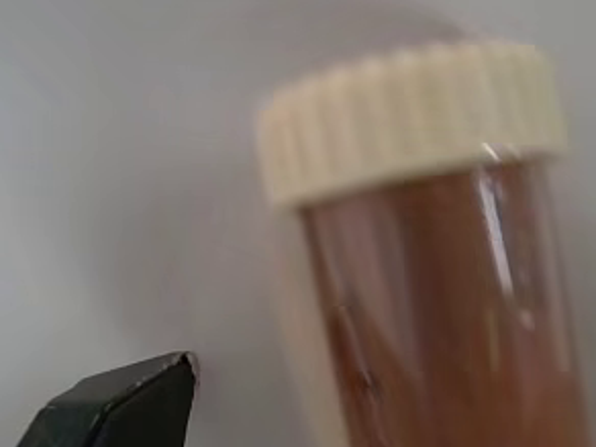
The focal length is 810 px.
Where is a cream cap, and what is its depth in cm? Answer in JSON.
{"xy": [419, 113], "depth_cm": 8.4}
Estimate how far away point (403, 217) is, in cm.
8.7
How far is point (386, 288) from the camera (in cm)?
8.7
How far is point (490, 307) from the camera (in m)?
0.09
